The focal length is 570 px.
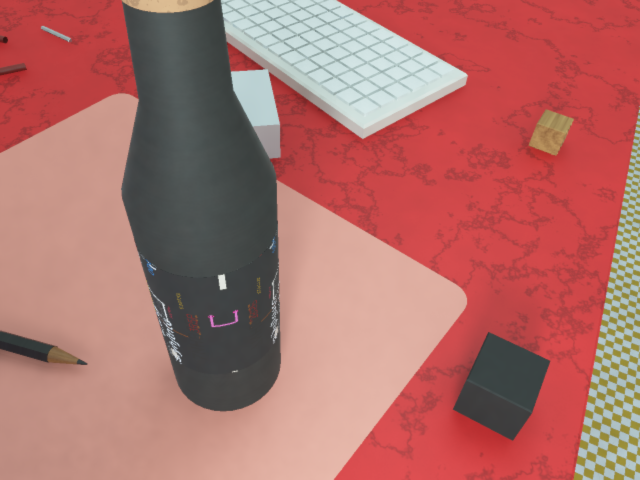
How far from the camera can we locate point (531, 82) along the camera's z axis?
21.20 inches

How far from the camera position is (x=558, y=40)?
59.4 centimetres

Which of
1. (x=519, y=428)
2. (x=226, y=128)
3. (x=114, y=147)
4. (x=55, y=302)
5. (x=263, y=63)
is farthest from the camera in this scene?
(x=263, y=63)

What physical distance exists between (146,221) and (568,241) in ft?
1.006

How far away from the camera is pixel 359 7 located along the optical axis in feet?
2.056

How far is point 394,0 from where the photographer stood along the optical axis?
641mm

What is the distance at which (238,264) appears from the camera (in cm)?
22.4

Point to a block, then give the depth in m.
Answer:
(502,386), 0.287 m

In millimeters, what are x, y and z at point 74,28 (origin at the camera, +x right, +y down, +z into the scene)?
(-245, -211, 573)

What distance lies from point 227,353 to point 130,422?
0.262 ft

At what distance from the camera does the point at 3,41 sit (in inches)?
21.70

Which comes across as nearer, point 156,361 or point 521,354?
point 521,354

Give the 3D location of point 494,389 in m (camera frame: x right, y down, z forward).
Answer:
(0.087, 0.074, 0.285)

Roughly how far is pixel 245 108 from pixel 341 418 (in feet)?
0.806

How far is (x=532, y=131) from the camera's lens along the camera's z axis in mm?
487

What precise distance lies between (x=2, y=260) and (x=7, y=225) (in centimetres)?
3.2

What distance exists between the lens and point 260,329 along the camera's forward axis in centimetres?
26.7

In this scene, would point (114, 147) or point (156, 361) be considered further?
point (114, 147)
